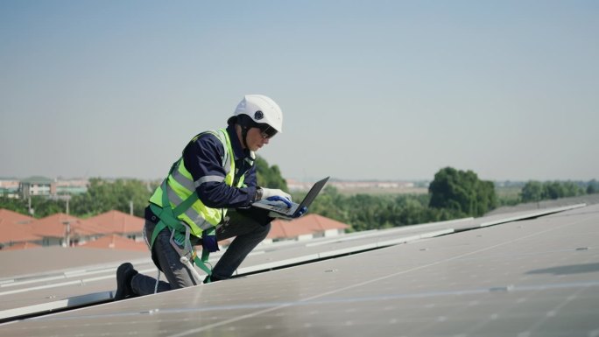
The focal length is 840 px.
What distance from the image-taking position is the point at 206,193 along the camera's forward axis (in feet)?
17.8

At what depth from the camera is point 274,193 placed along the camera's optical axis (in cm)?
588

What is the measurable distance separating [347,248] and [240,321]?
5810 mm

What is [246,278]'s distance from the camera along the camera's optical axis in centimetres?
506

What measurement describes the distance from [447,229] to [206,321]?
9155 mm

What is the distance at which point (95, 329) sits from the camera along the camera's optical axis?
3.12 metres

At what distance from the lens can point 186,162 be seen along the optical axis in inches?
219

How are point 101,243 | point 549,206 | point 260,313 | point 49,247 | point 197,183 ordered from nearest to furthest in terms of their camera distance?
point 260,313, point 197,183, point 49,247, point 549,206, point 101,243

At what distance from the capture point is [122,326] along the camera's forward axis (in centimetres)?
309

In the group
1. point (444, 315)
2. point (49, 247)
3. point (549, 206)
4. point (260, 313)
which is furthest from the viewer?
point (549, 206)

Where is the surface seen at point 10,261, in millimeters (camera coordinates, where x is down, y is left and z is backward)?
(1394, 4347, -12641)

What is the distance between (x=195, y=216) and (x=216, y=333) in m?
3.13

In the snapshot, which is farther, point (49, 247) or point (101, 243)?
point (101, 243)

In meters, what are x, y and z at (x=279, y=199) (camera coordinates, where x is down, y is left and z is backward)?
(0.21, 0.14, -5.79)

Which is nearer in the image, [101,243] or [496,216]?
[496,216]

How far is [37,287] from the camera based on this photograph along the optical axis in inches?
273

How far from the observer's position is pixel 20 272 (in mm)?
10859

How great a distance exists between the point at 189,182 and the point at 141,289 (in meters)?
0.84

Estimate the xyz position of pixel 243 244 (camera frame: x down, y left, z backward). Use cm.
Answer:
(56, 41, -618)

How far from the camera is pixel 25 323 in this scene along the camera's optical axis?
142 inches

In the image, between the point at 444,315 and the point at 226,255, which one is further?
the point at 226,255

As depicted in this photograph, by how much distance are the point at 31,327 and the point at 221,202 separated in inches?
85.8

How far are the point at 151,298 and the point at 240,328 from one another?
162 centimetres
